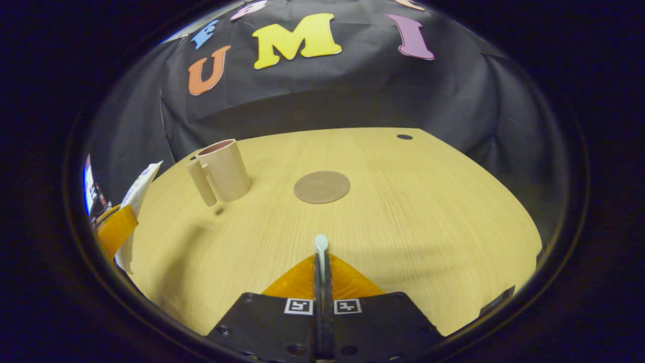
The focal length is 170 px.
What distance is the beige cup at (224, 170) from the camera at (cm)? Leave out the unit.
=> 21.0
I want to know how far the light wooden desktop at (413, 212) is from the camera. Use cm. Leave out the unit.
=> 18.5
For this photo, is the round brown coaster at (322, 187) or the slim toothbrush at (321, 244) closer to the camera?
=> slim toothbrush
